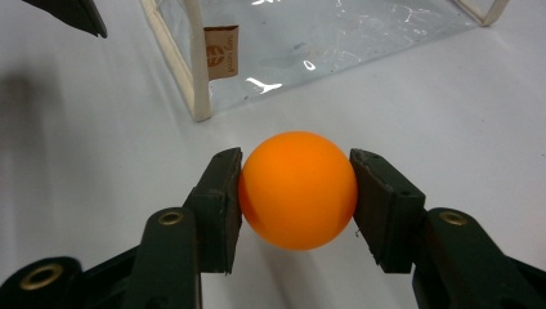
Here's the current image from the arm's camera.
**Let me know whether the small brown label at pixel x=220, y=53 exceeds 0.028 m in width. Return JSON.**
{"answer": false}

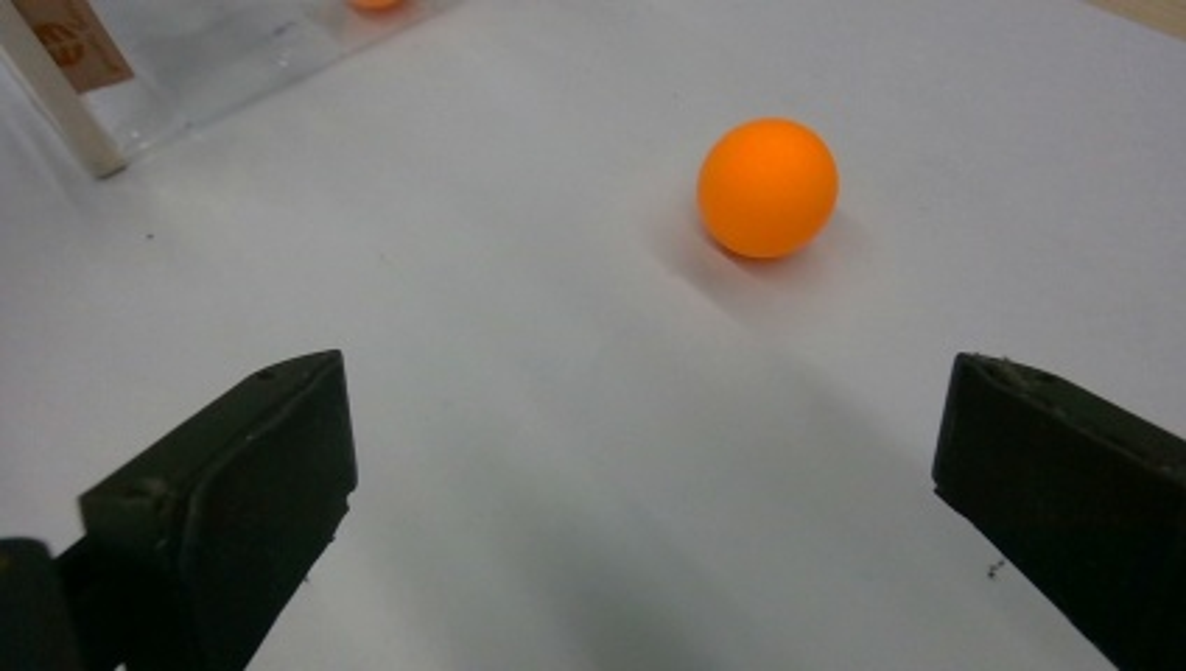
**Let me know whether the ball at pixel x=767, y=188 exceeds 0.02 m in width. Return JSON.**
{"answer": true}

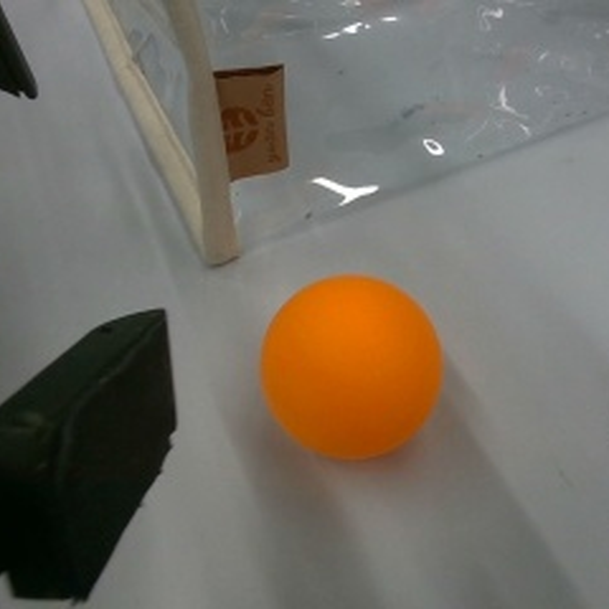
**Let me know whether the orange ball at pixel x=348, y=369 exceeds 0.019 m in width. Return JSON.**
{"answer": true}

